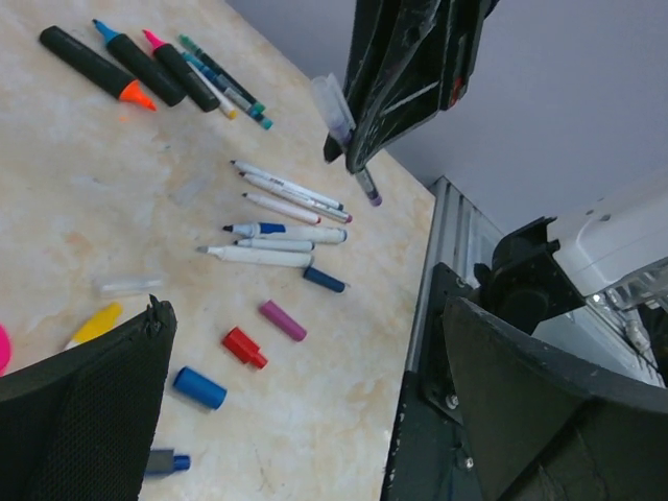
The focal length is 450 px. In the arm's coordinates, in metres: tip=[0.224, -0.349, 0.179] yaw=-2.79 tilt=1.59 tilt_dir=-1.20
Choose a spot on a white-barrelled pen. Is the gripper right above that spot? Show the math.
White-barrelled pen: pixel (257, 256)
Where the gripper would land: (146, 447)
Gap right in the picture ≈ 0.050 m
Gap up in the picture ≈ 0.160 m
Picture right, in the arm's axes = (cos(yaw), sin(yaw)) = (cos(-2.79), sin(-2.79)) = (-0.939, -0.344)
Picture up, in the arm's axes = (-sin(yaw), cos(yaw)) = (0.344, -0.939)
Move = gap right * picture right + gap up * picture up = 0.050 * (-0.939, -0.344) + 0.160 * (0.344, -0.939) = (0.008, -0.167) m
Goal = tip + move = (0.224, -0.349) + (0.008, -0.167) = (0.232, -0.516) m
Distance to move = sqrt(0.008^2 + (-0.167)^2) = 0.167 m
Lined up (within 0.02 m)? 0.167 >= 0.02, so no
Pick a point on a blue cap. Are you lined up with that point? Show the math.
Blue cap: pixel (192, 385)
Where the gripper would land: (146, 447)
Gap right in the picture ≈ 0.016 m
Gap up in the picture ≈ 0.037 m
Picture right, in the arm's axes = (cos(yaw), sin(yaw)) = (cos(-2.79), sin(-2.79)) = (-0.939, -0.344)
Picture up, in the arm's axes = (-sin(yaw), cos(yaw)) = (0.344, -0.939)
Move = gap right * picture right + gap up * picture up = 0.016 * (-0.939, -0.344) + 0.037 * (0.344, -0.939) = (-0.002, -0.040) m
Goal = tip + move = (0.224, -0.349) + (-0.002, -0.040) = (0.222, -0.389) m
Distance to move = sqrt((-0.002)^2 + (-0.040)^2) = 0.040 m
Lined up (within 0.02 m)? 0.040 >= 0.02, so no
